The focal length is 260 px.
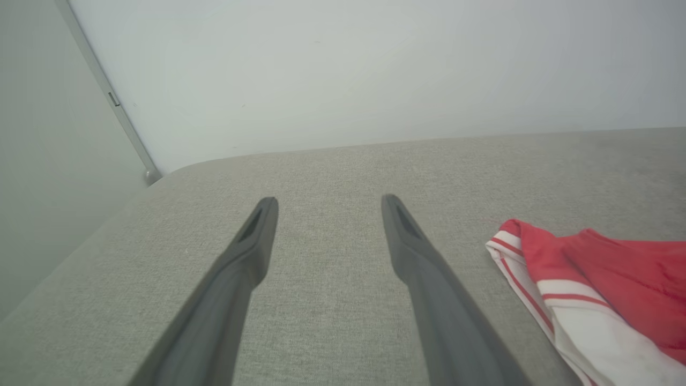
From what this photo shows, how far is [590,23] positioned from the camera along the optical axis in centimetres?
49.9

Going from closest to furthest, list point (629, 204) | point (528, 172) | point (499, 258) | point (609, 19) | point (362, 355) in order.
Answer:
point (362, 355)
point (499, 258)
point (629, 204)
point (528, 172)
point (609, 19)

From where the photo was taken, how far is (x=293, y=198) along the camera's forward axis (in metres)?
0.335

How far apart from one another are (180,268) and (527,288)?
0.307 meters

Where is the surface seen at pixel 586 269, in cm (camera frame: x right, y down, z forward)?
(16.6, 6.0, 17.3)

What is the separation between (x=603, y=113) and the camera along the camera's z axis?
1.923 feet

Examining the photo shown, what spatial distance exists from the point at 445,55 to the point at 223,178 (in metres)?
0.506

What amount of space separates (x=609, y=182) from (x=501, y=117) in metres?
0.365

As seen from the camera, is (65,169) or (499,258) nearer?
(499,258)

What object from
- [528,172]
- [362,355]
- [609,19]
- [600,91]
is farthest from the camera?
[600,91]

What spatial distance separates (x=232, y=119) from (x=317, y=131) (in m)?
0.227

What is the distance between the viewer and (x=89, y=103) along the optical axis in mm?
603

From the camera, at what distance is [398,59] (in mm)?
568

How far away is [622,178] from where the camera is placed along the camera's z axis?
28.9 centimetres

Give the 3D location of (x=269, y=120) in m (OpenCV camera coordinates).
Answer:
(-0.192, -0.160, 0.675)

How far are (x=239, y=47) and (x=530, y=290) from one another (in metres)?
0.670

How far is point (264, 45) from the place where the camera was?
1.904 ft

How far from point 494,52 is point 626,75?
11.88 inches

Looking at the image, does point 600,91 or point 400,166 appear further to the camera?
point 600,91

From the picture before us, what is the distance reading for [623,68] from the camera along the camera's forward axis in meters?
0.533

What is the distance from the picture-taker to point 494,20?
513 millimetres

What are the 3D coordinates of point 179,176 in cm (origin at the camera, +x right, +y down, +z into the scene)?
(-29.9, -1.2, 46.8)

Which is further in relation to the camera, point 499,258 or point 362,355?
point 499,258
